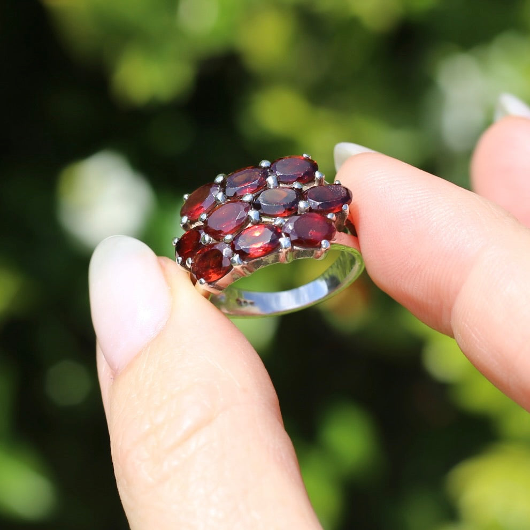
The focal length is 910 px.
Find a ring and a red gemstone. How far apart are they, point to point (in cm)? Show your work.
Ring: at (267, 235), depth ≈ 10.0 cm
Red gemstone: at (309, 229), depth ≈ 10.1 cm
Difference in the image plane ≈ 0.5 cm
Depth difference = 10.1 - 10.0 = 0.1 cm
Straight-line distance = sqrt(difference in the image plane^2 + depth difference^2) = sqrt(0.5^2 + 0.1^2) = 0.5 cm
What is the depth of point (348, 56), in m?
0.143
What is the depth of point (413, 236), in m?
0.105
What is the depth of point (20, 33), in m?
0.140
